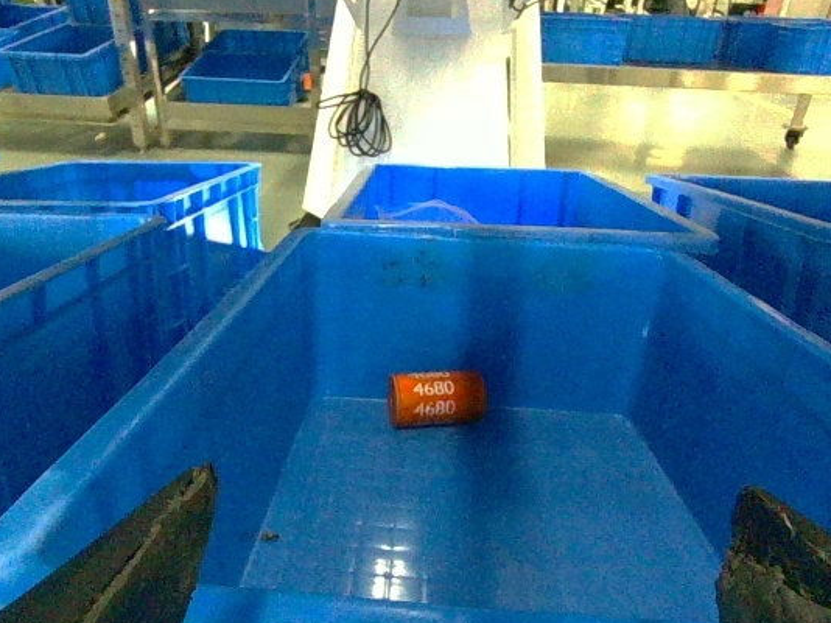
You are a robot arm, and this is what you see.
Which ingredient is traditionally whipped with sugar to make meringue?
Egg whites
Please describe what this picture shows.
The picture shows the inside of a blue plastic bin holding an orange cylinder with white printed numbers, with dark gripper fingers at the lower corners and more blue bins around and behind it.
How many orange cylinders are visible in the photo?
There is one orange cylinder.
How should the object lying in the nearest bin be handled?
It should be gripped gently but securely around its middle, as it is round and may roll, and it should not be crushed or dropped.
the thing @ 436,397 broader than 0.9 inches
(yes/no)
yes
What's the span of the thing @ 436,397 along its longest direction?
3.3 inches
